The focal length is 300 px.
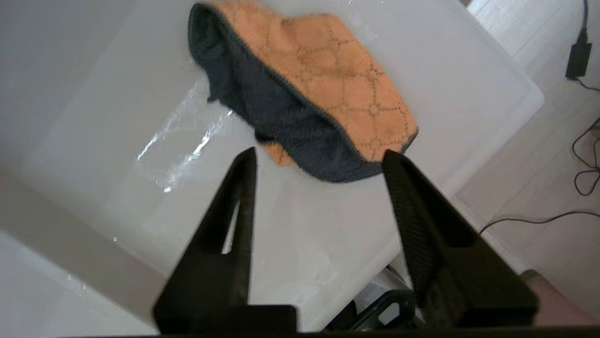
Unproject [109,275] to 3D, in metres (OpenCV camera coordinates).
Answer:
(-0.177, 0.097, 0.275)

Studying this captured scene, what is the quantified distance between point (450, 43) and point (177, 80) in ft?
0.806

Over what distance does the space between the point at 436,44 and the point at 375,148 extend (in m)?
0.107

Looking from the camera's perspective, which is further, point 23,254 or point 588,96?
point 588,96

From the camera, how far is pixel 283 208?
297 mm

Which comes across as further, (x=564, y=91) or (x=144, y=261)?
(x=564, y=91)

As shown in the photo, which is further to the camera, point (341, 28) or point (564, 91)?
point (564, 91)

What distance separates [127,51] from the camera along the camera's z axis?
0.261 meters

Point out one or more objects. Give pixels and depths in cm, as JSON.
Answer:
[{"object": "towel", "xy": [323, 89], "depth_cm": 24.4}]

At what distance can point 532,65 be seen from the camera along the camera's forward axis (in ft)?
3.459

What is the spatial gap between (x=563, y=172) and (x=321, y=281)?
1294 millimetres

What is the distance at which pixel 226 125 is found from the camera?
278 millimetres

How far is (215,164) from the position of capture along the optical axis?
28.6cm

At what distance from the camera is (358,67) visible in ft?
0.808

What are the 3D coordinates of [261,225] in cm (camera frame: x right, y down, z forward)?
(-3.9, 5.4, 30.1)

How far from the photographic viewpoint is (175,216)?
298mm

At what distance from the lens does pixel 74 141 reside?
0.279 m

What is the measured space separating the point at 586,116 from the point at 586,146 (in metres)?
0.116
